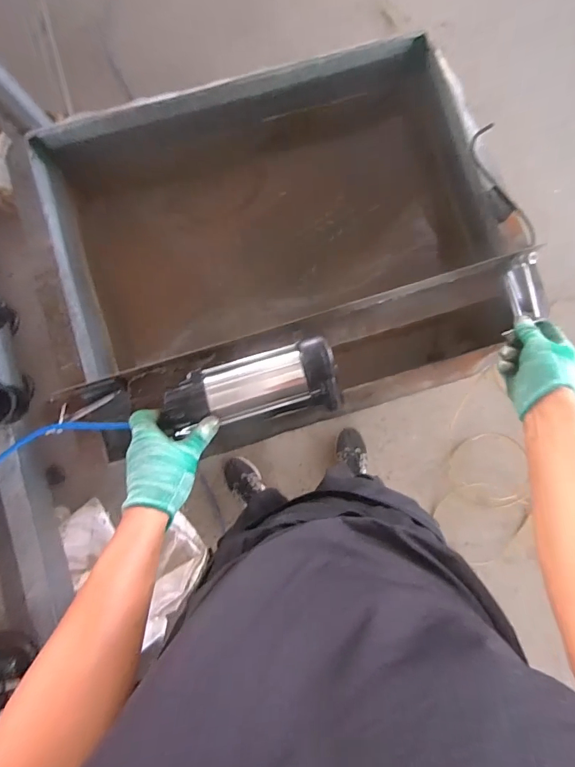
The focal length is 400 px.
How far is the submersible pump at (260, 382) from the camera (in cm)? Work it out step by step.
Edges: (161, 405), (336, 373)
Physical size ≈ 23.2 cm
Size in the image = √((336 − 161)² + (405 − 373)²) = 178 px
Depth = focal length × physical size / size in the image = 400 × 23.2 / 178 = 52.1 cm
